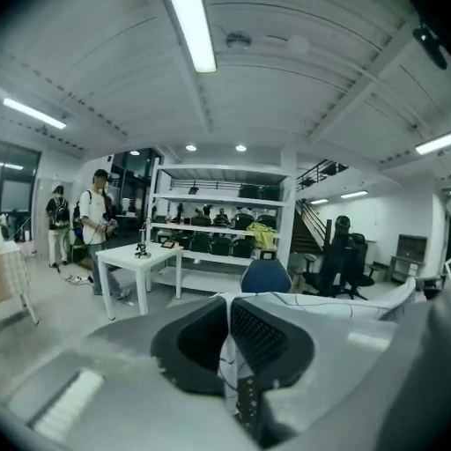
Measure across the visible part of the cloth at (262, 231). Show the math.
Actual size ≈ 37.8 cm
Edges: (255, 222), (272, 246)
Apparent size = √((272 − 255)² + (246 − 222)²) = 29 px
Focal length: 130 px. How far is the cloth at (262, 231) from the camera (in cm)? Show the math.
Depth = focal length × actual size ÷ apparent size = 130 × 37.8 ÷ 29 = 169.4 cm
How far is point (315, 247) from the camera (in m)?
4.167
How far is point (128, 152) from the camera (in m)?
4.381
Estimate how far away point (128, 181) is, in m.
4.671
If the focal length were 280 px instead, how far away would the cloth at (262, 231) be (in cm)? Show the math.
Depth = focal length × actual size ÷ apparent size = 280 × 37.8 ÷ 29 = 365.0 cm
